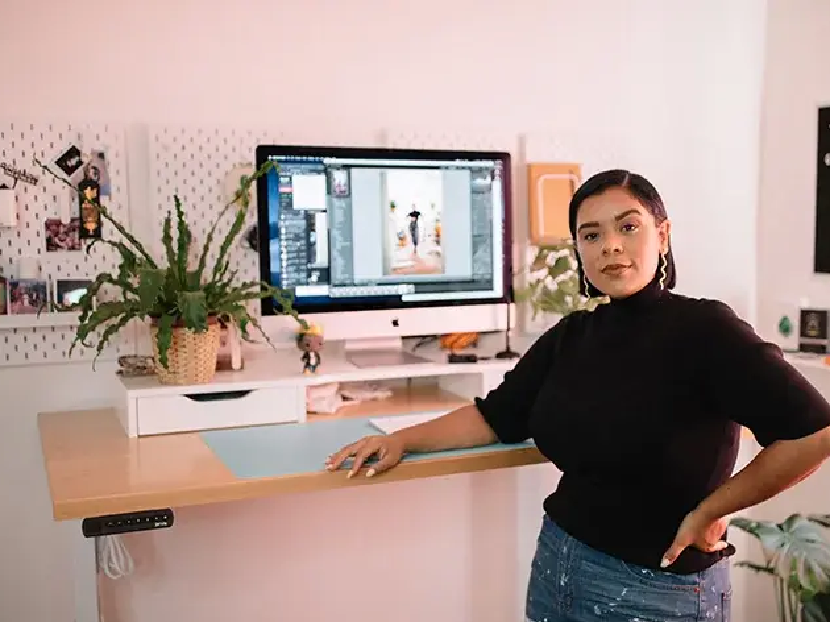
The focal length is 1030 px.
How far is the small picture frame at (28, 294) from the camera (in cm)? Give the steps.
Opposite edges: (8, 295), (48, 295)
Real size ≈ 8.4 cm
Size in the image = 48 − 8 = 40 px
Distance from the camera = focal length × real size ÷ size in the image = 1030 × 8.4 ÷ 40 = 216.3 cm
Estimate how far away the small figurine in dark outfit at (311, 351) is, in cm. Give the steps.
Opposite edges: (309, 323), (309, 373)
Real size ≈ 10.7 cm
Size in the image = 373 − 323 = 50 px
Distance from the camera = focal length × real size ÷ size in the image = 1030 × 10.7 ÷ 50 = 220.4 cm
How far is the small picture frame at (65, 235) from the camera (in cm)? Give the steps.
Opposite edges: (45, 243), (81, 243)
Real size ≈ 7.9 cm
Size in the image = 81 − 45 = 36 px
Distance from the camera = focal length × real size ÷ size in the image = 1030 × 7.9 ÷ 36 = 226.0 cm
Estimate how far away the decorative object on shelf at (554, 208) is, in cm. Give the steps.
Opposite edges: (554, 162), (556, 244)
Real size ≈ 21.4 cm
Size in the image = √((556 − 554)² + (244 − 162)²) = 82 px
Distance from the camera = focal length × real size ÷ size in the image = 1030 × 21.4 ÷ 82 = 268.8 cm
